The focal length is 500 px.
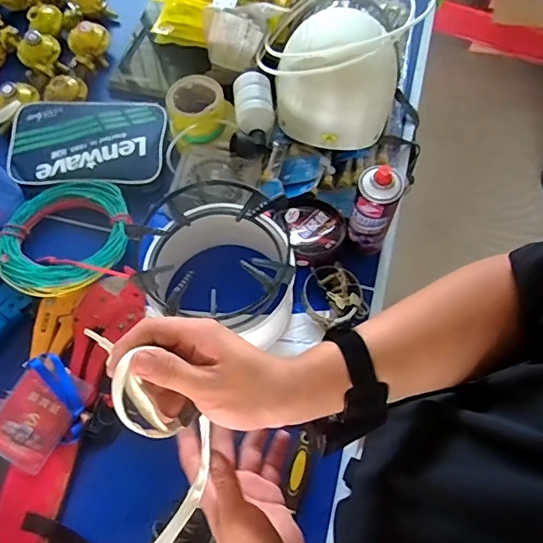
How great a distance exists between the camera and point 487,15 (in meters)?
2.111

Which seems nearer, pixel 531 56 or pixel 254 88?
pixel 254 88

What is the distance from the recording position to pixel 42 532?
662 millimetres

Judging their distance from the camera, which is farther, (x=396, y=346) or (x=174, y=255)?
(x=174, y=255)

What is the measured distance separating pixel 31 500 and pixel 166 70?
0.833 meters

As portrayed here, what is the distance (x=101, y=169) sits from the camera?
0.886 metres

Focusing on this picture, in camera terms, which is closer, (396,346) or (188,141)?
(396,346)

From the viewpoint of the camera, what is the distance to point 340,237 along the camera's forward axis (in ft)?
2.726

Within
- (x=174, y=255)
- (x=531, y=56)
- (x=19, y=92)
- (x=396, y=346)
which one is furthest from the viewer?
(x=531, y=56)

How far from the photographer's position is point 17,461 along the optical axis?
678 mm

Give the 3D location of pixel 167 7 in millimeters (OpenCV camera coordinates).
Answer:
(-210, -531, 1010)

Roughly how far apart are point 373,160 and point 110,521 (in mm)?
726

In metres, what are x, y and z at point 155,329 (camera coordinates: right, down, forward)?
(-0.083, 0.042, 0.351)

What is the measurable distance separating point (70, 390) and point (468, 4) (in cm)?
219.4

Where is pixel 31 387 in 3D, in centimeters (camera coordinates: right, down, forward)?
(-35.1, 17.1, 71.5)

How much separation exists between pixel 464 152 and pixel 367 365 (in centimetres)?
198.7

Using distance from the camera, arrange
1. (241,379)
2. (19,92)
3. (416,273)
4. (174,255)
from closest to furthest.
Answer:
1. (241,379)
2. (174,255)
3. (19,92)
4. (416,273)

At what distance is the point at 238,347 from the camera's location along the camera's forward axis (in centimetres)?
35.7

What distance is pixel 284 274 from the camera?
2.116 feet

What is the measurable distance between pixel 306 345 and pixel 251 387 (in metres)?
0.420

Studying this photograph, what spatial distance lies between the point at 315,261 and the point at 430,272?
1093 mm

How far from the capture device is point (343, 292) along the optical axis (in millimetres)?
793

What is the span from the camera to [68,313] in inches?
31.07
